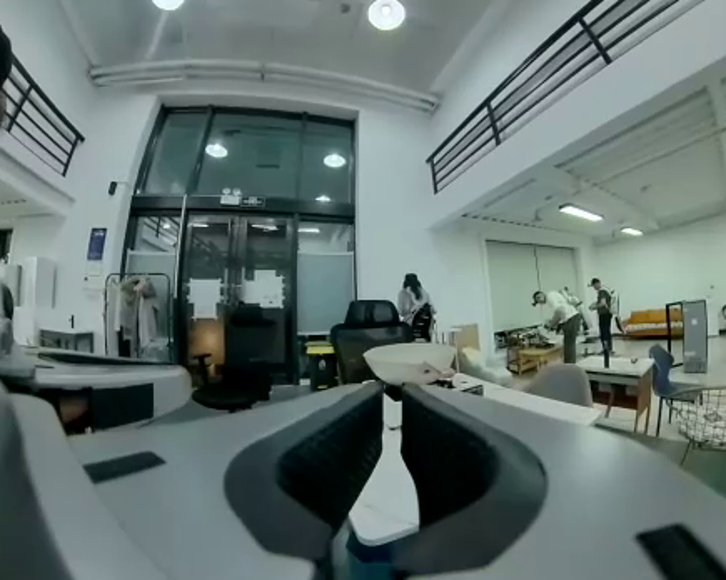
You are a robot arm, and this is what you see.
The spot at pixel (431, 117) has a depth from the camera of 384 centimetres.
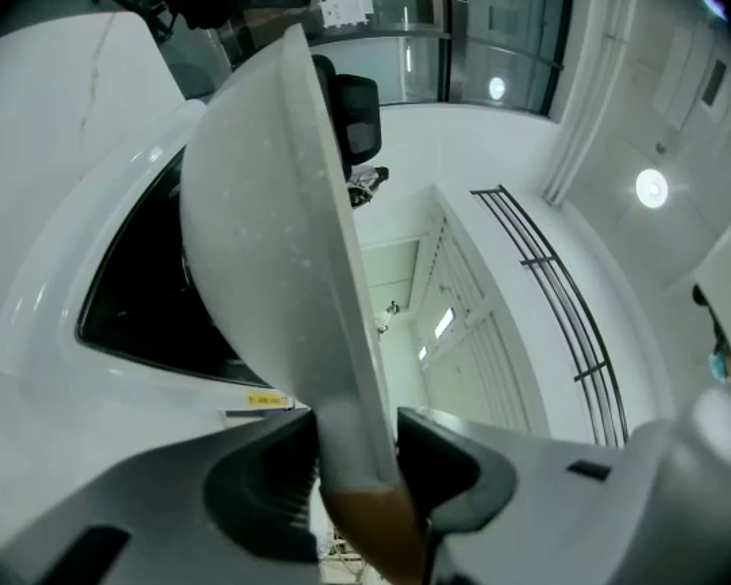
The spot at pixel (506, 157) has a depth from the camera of 251 centimetres.
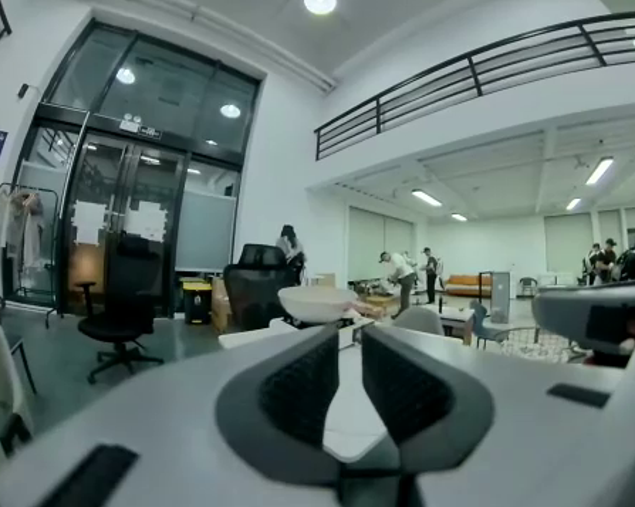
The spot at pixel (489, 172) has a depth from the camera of 260 centimetres.
